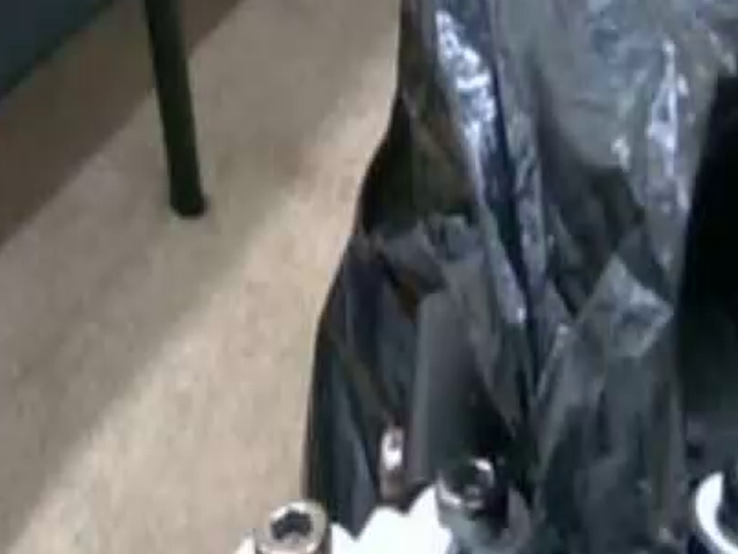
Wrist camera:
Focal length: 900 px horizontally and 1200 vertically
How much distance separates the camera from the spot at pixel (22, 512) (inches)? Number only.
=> 23.2
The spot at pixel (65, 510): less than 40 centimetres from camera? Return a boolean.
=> false
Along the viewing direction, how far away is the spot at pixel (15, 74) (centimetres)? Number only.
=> 50.9
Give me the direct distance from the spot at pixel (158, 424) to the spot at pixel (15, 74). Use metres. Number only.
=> 0.204
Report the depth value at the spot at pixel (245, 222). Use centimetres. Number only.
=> 73.5
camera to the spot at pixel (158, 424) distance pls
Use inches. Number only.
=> 24.7
